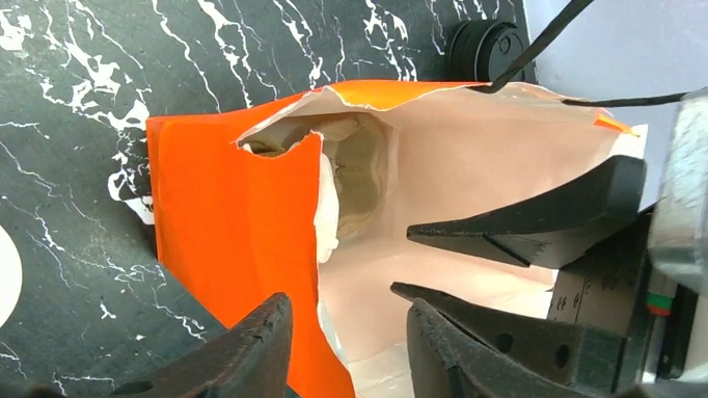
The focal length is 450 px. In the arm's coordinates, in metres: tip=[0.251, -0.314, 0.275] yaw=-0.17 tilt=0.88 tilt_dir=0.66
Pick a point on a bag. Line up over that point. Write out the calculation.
Bag: at (296, 181)
Going straight down, the gripper lands at: (295, 274)
Gap right in the picture ≈ 0.006 m
Gap up in the picture ≈ 0.034 m
Picture right, in the arm's axes = (cos(yaw), sin(yaw)) = (cos(-0.17), sin(-0.17)) = (0.986, -0.169)
Picture up, in the arm's axes = (-sin(yaw), cos(yaw)) = (0.169, 0.986)
Move = gap right · picture right + gap up · picture up = 0.006 · (0.986, -0.169) + 0.034 · (0.169, 0.986) = (0.012, 0.033) m
New position = tip + move = (0.251, -0.314) + (0.012, 0.033) = (0.263, -0.281) m
Length of the move = √(0.012² + 0.033²) = 0.035 m
Lined up to begin with (within 0.02 m)? 0.035 ≥ 0.02, so no
